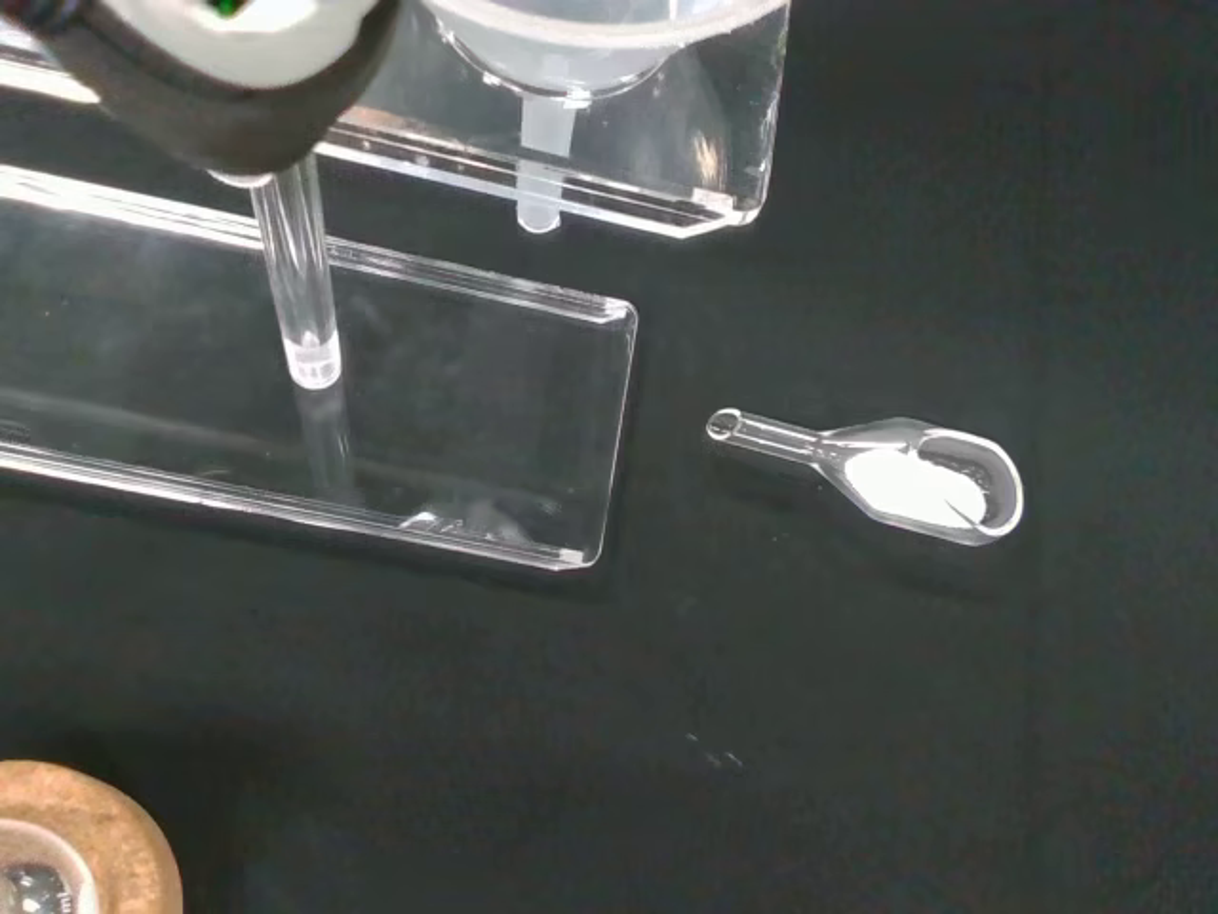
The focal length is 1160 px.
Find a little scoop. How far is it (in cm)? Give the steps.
Pixel: (920, 476)
Endpoints: (710, 419), (1022, 505)
Span in pixels = sqrt((1022 - 710)^2 + (505 - 419)^2) = 324 px
Physical span: about 10.6 cm
Distance = focal length * physical span / span in pixels = 1160 * 10.6 / 324 = 38.0 cm
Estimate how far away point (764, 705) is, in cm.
35.9
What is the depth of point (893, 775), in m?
0.358
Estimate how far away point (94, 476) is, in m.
0.350
